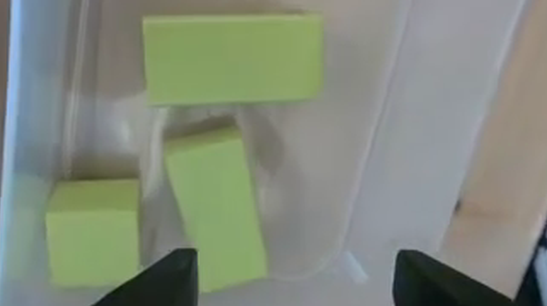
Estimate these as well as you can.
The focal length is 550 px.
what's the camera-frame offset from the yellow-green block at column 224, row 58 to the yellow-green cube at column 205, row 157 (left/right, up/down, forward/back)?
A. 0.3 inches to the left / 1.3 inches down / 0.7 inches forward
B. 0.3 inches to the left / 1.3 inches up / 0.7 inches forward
A. 0.3 inches to the left / 1.3 inches down / 0.7 inches forward
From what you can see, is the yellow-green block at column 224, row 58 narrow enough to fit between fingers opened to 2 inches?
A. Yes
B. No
A. Yes
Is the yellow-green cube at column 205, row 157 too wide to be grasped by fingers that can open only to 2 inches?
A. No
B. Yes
A. No
